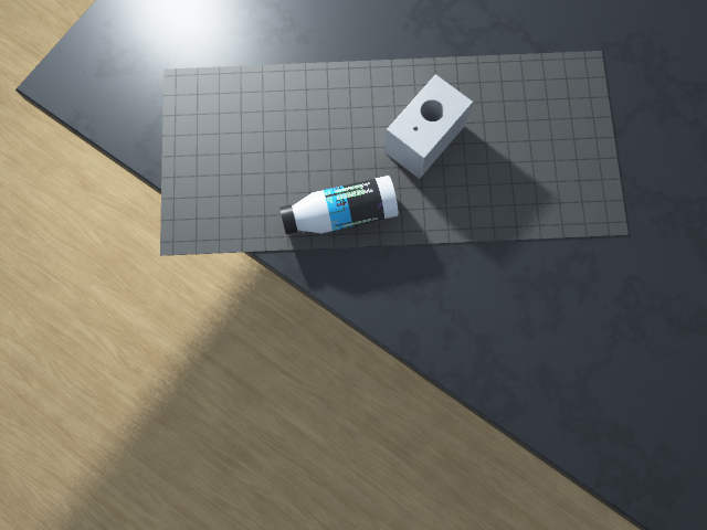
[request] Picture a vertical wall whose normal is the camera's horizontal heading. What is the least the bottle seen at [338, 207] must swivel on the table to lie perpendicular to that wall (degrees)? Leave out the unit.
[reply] 77
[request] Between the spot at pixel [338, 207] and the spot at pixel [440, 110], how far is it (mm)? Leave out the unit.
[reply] 153
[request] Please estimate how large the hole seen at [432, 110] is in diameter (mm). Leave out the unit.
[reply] 25
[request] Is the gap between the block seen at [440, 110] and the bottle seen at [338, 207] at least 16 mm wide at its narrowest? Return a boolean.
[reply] true
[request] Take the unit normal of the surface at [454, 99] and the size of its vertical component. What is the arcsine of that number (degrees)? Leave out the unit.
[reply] 90
